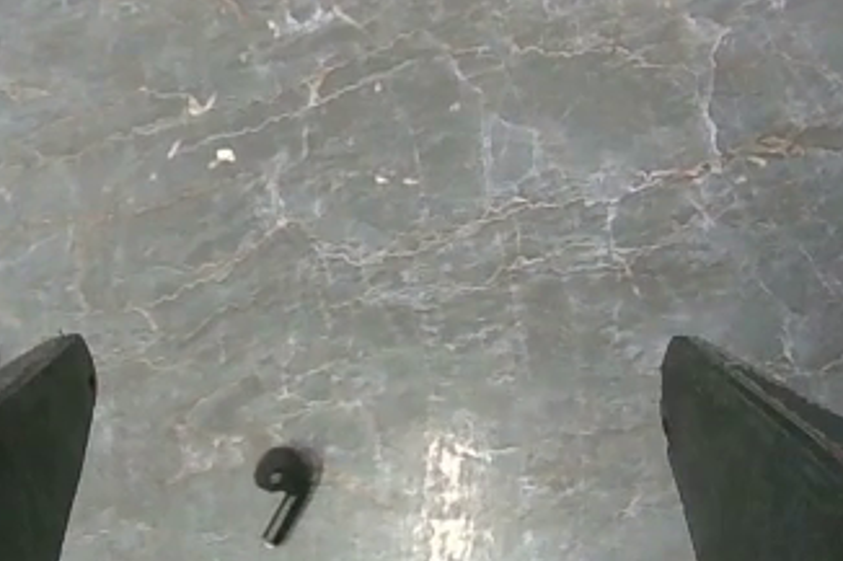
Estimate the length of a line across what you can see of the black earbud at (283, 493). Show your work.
Actual size ≈ 3.0 cm
Edges: (283, 448), (283, 541)
Size in the image = 541 − 448 = 93 px
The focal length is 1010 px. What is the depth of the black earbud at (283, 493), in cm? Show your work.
Distance = focal length × actual size ÷ size in the image = 1010 × 3.0 ÷ 93 = 32.6 cm
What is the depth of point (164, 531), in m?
0.344
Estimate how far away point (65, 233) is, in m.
0.391
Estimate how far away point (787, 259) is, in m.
0.281
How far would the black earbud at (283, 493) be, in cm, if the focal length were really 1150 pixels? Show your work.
Distance = focal length × actual size ÷ size in the image = 1150 × 3.0 ÷ 93 = 37.1 cm
